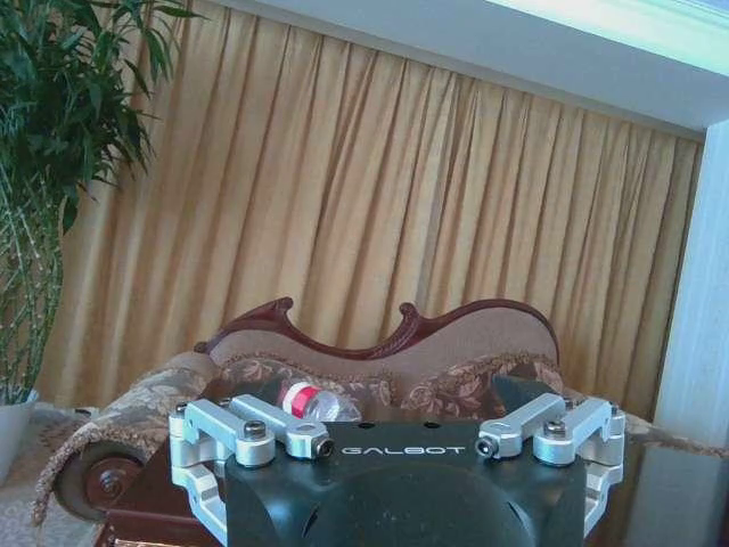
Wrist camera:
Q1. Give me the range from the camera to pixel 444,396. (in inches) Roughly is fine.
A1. 72 in

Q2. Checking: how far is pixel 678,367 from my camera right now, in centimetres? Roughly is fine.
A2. 237 cm

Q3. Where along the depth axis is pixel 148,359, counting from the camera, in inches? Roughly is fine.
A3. 94 in

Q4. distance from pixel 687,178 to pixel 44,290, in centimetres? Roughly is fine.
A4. 366 cm

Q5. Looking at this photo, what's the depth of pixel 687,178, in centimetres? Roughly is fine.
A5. 294 cm

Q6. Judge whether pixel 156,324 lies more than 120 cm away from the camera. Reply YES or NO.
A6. YES

